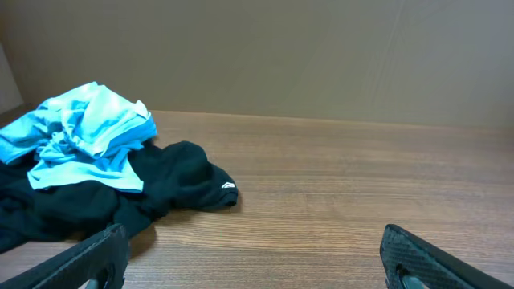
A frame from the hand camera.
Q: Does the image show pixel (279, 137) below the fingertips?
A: No.
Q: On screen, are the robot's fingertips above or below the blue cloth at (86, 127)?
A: The robot's fingertips appear below the blue cloth at (86, 127) in the picture.
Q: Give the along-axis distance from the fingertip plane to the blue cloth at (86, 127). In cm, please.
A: About 24.3 centimeters along the axis.
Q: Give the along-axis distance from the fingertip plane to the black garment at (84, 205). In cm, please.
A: About 14.7 centimeters along the axis.
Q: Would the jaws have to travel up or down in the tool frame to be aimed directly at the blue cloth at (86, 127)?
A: Move the gripper down.
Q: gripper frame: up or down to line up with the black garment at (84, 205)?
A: The gripper should go down.
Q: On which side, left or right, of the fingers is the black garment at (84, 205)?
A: For the black garment at (84, 205), it's left.
